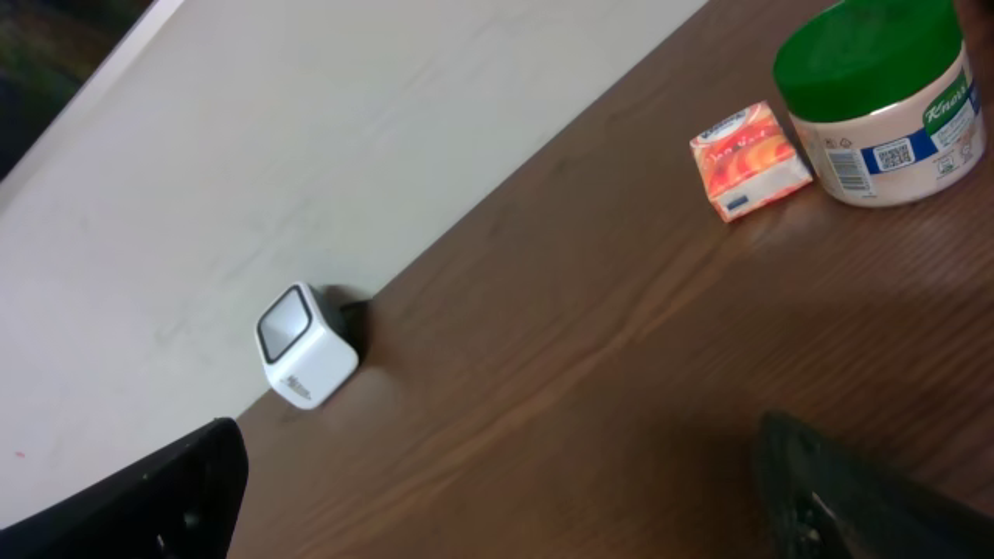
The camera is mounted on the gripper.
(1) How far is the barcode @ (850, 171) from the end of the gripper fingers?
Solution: That's about 24.2 centimetres.
